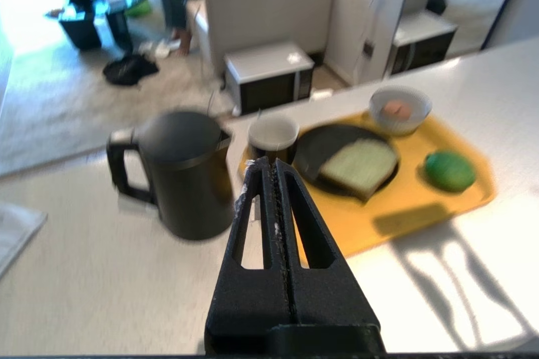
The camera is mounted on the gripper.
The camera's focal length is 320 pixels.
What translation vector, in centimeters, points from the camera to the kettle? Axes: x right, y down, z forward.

(-8.1, -5.6, 43.9)

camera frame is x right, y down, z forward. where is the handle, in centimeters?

(-16.5, -5.5, 44.7)

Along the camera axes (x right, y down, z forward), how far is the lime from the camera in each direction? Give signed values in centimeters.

(36.3, -1.5, 55.5)

